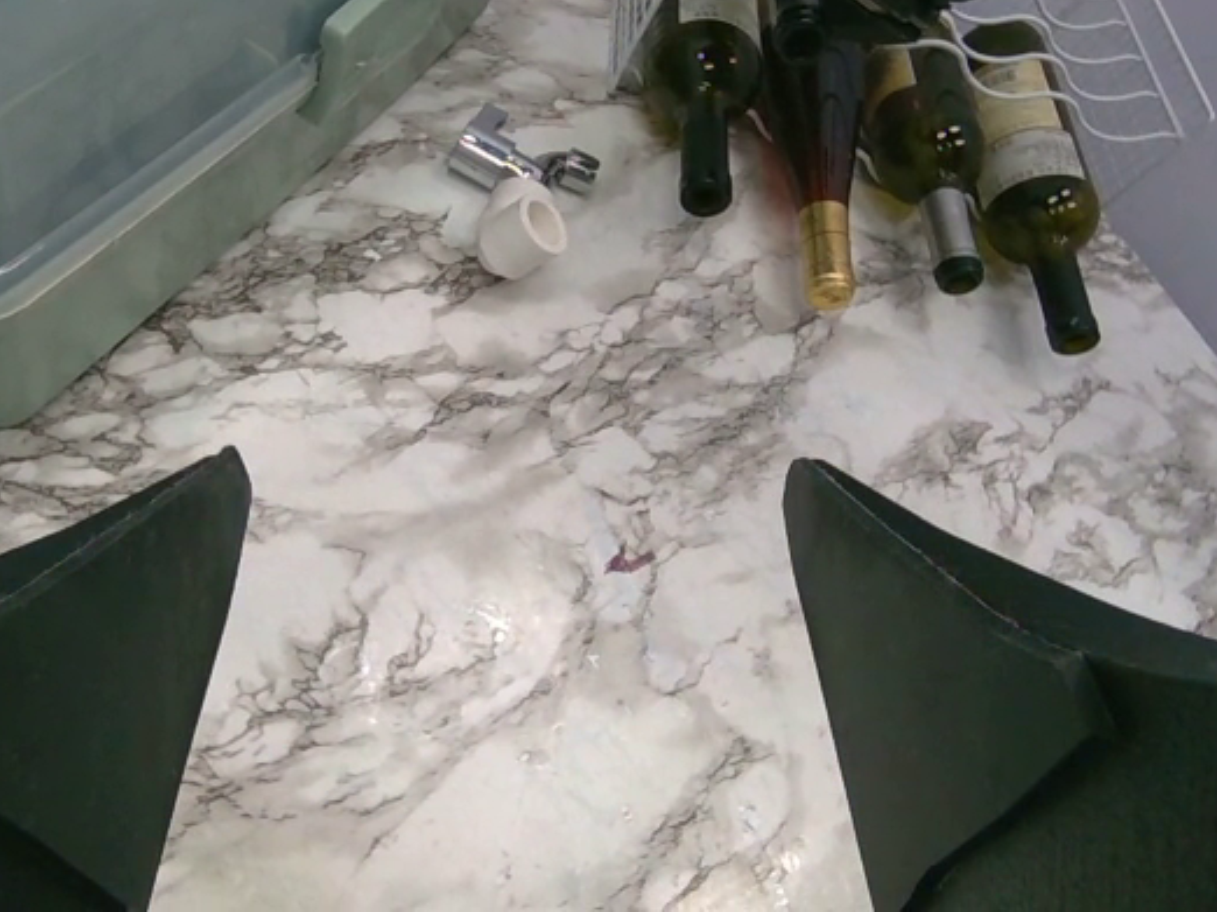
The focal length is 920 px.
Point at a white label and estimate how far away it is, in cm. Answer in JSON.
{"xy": [1026, 155], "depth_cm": 63.4}
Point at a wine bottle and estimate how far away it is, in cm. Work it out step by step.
Position in the image: (700, 71)
Endpoints: (644, 74), (758, 74)
Size in pixels = 758 − 644 = 114 px
True size ≈ 7.0 cm
Distance = focal length × true size / size in pixels = 920 × 7.0 / 114 = 56.5 cm
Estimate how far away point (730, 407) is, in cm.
50.4
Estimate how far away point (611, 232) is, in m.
0.541
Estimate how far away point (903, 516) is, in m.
0.113
